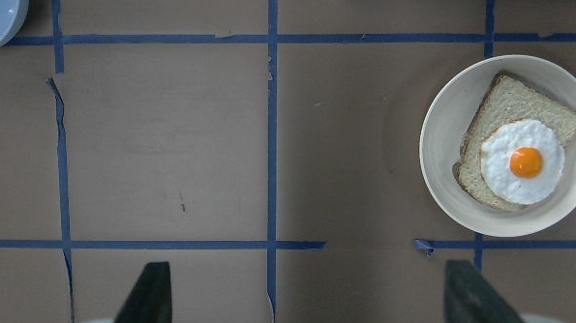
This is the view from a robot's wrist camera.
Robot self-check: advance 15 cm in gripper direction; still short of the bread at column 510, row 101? yes
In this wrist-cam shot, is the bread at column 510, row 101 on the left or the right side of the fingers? right
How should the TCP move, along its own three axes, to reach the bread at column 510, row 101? right 25.0 cm / up 3.4 cm / forward 33.0 cm
